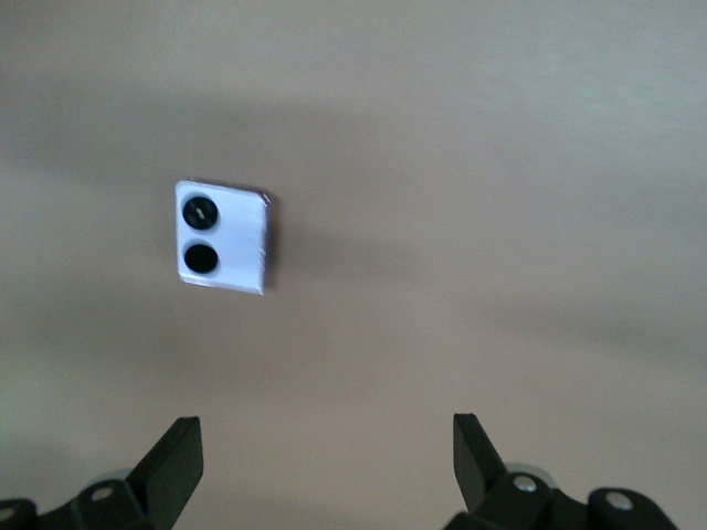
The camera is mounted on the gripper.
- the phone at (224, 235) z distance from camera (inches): 13.0
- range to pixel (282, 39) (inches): 11.4
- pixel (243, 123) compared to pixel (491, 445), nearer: pixel (491, 445)
